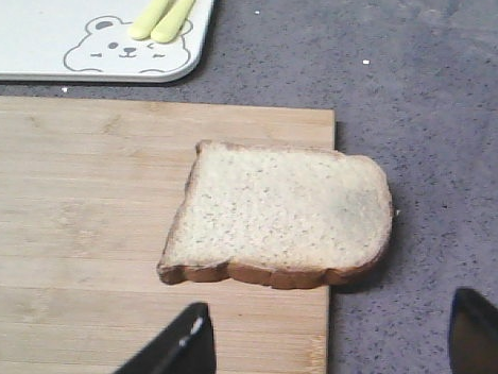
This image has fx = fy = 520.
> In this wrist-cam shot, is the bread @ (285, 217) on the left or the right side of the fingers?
left
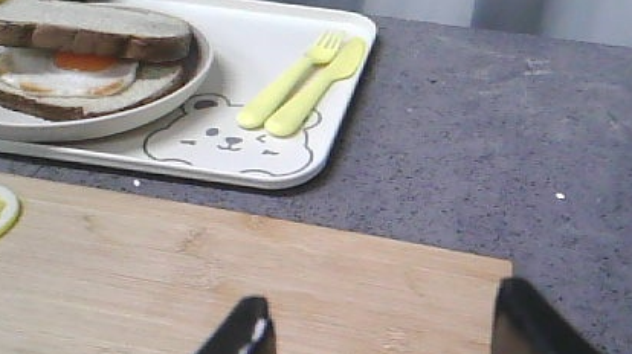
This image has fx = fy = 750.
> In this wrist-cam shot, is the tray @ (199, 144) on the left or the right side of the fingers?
left
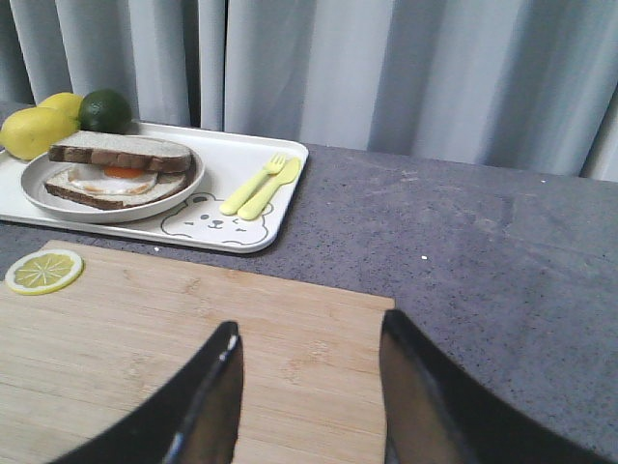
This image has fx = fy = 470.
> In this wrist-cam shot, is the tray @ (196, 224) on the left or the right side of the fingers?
left
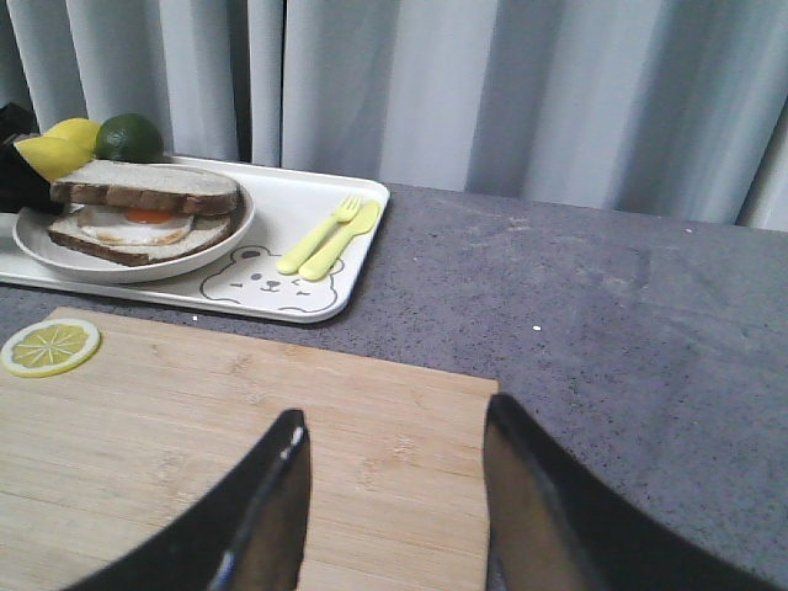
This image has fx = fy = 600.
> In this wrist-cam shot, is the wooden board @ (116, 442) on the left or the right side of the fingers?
left
